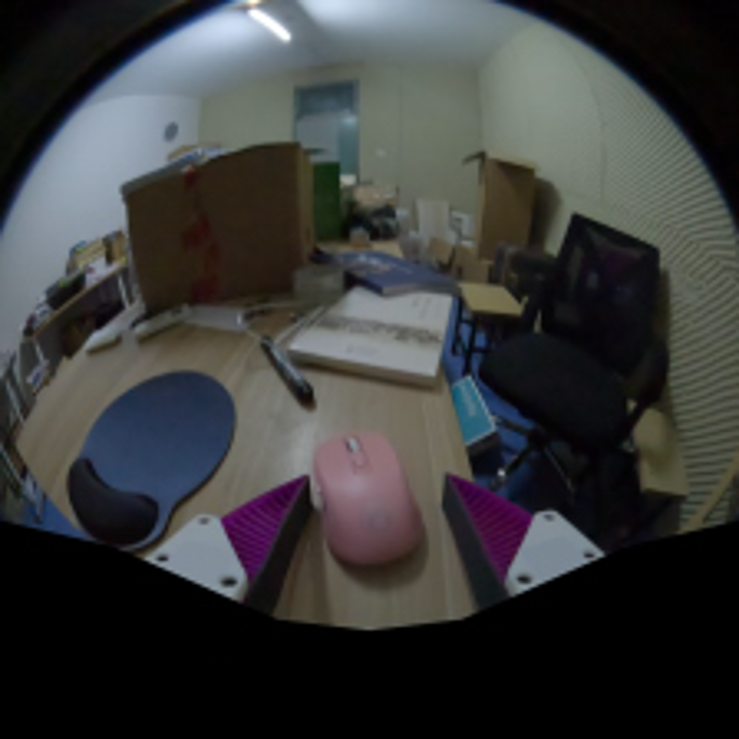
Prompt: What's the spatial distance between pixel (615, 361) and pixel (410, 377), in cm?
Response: 97.0 centimeters

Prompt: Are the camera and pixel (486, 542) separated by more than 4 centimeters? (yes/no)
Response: yes

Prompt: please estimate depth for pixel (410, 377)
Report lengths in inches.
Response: 12.0 inches

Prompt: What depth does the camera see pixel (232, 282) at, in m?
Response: 0.528 meters

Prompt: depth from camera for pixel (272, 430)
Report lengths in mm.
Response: 252 millimeters

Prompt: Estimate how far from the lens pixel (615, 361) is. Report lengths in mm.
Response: 762 millimeters

